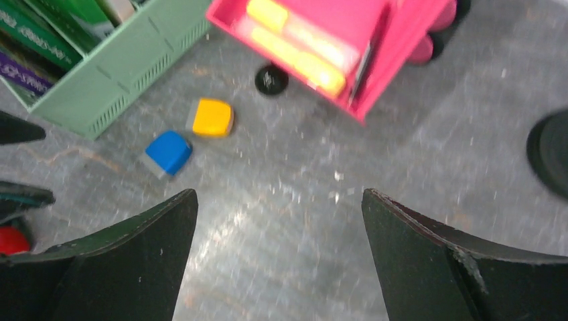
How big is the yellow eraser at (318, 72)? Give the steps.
Actual span: about 4.7 cm
Edges: (297, 59), (343, 87)
Apparent span = sqrt((343 - 297)^2 + (87 - 59)^2) = 54 px
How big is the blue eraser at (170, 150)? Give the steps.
Actual span: about 5.2 cm
Edges: (151, 170), (183, 138)
Apparent span = sqrt((183 - 151)^2 + (170 - 138)^2) = 45 px
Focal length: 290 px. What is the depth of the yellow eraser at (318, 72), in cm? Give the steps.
Depth = focal length * actual span / apparent span = 290 * 4.7 / 54 = 25.2 cm
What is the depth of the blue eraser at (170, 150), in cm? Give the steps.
Depth = focal length * actual span / apparent span = 290 * 5.2 / 45 = 33.5 cm
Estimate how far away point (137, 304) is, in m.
0.09
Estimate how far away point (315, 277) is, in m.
0.31
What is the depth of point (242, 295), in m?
0.31
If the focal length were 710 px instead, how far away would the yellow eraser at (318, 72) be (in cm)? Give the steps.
Depth = focal length * actual span / apparent span = 710 * 4.7 / 54 = 61.8 cm
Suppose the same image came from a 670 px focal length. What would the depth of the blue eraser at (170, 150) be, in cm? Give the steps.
Depth = focal length * actual span / apparent span = 670 * 5.2 / 45 = 77.4 cm
